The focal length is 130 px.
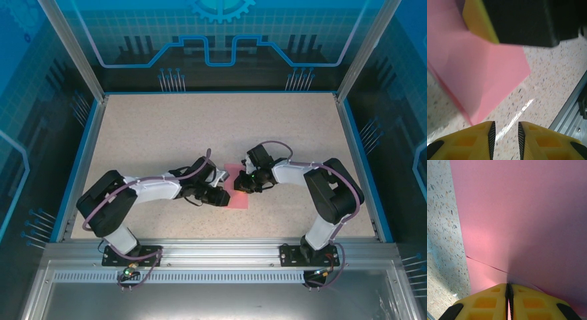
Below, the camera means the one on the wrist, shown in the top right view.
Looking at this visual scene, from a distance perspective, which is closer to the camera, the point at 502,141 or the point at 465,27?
the point at 465,27

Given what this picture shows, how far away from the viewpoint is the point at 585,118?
0.303m

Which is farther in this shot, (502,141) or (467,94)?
(502,141)

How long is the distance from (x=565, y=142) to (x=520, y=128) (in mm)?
26

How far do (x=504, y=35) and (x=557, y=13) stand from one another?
0.031 m

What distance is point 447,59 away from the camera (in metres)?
0.098

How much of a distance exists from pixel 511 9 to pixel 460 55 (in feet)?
0.187

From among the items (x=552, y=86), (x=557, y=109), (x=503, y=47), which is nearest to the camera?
(x=503, y=47)

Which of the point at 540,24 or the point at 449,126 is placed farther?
the point at 449,126

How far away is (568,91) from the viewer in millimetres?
242

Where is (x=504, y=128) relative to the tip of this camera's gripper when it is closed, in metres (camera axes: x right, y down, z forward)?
(-0.003, 0.020, 0.053)

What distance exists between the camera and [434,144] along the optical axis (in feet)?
0.195

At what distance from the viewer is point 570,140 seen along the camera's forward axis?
6.4 centimetres

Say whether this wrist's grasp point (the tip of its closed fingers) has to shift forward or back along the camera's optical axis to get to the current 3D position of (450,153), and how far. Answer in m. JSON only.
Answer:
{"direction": "back", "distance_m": 0.038}

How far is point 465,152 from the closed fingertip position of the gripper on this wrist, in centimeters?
4.1

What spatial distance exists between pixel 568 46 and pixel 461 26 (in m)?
0.186

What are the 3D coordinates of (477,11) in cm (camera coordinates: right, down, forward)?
(-1.7, -4.0, 7.5)

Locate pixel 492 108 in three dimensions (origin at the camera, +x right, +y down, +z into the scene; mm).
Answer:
(-15, 29, 132)

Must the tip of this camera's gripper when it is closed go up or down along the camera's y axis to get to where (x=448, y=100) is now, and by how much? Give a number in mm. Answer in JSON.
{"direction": "up", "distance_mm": 18}

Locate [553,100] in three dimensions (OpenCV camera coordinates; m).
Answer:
(0.075, 0.033, 0.210)

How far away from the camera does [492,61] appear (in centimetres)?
12.6

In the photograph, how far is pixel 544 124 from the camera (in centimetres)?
20.2

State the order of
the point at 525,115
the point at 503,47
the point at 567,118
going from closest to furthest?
the point at 503,47, the point at 525,115, the point at 567,118

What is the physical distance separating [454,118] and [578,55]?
9.60 inches

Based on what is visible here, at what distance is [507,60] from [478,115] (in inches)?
2.47

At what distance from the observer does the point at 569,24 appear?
0.071m

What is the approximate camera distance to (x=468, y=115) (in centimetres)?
11.6
